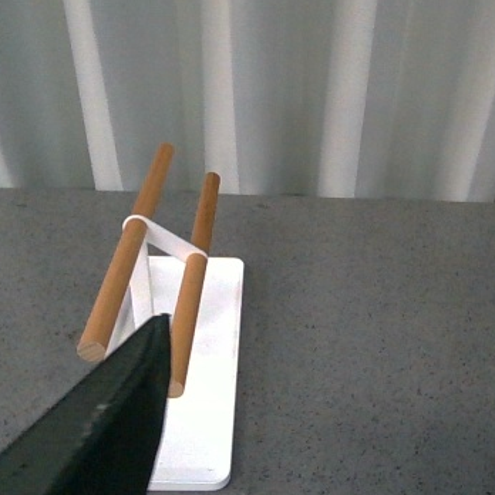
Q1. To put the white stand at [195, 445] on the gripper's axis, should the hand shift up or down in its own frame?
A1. down

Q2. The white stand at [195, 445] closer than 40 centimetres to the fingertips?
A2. yes

